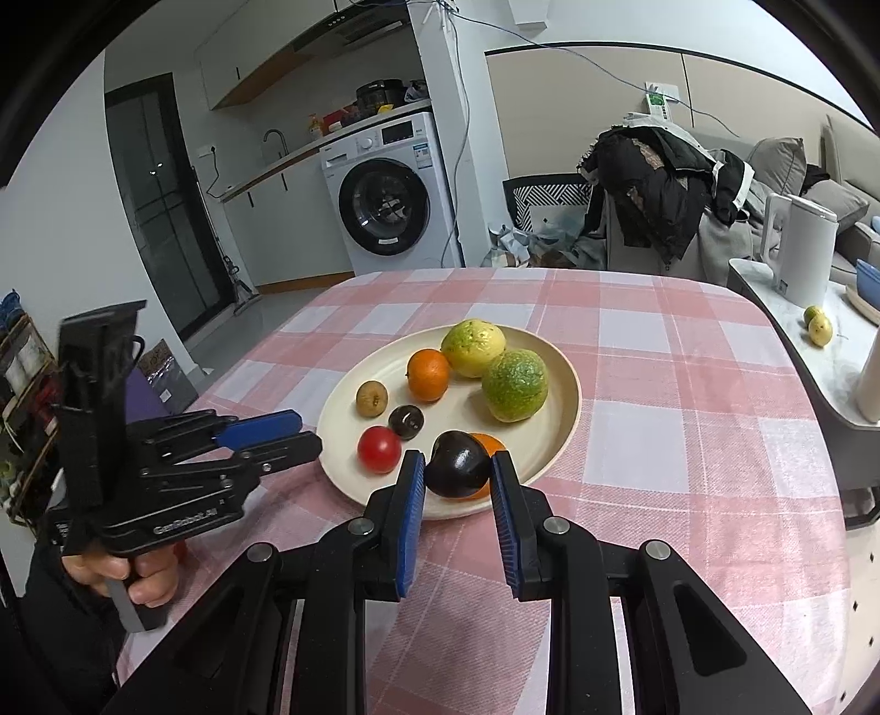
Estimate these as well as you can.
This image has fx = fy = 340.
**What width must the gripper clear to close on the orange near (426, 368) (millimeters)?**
About 32mm across.

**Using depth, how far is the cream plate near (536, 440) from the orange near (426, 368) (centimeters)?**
About 9.6cm, straight-line.

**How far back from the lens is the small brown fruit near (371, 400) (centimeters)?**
Around 26.1cm.

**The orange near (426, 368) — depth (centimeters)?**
Estimated at 25.3cm.

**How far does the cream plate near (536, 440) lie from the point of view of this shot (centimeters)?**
Somewhere near 22.3cm.

